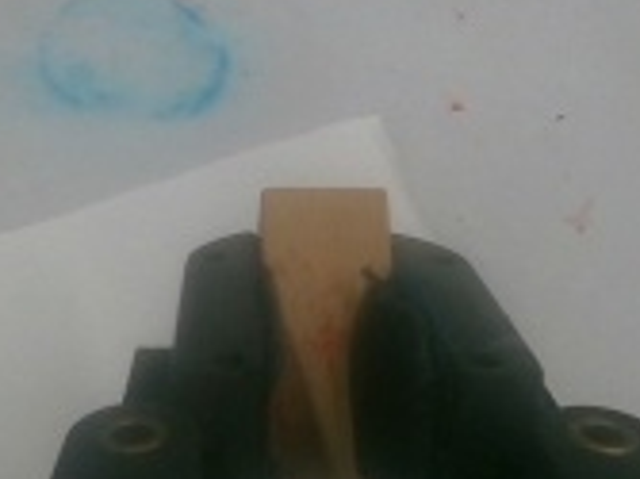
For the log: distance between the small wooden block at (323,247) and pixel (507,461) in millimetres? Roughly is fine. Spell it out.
forty millimetres
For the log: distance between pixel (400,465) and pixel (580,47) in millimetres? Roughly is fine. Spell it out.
one hundred eighty-nine millimetres
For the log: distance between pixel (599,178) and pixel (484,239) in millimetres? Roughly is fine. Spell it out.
forty millimetres
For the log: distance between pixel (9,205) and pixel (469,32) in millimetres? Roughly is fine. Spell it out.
one hundred thirty-five millimetres
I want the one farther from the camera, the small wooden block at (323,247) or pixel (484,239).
pixel (484,239)
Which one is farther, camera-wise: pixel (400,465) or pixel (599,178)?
pixel (599,178)
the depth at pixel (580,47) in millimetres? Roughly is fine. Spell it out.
two hundred forty-seven millimetres
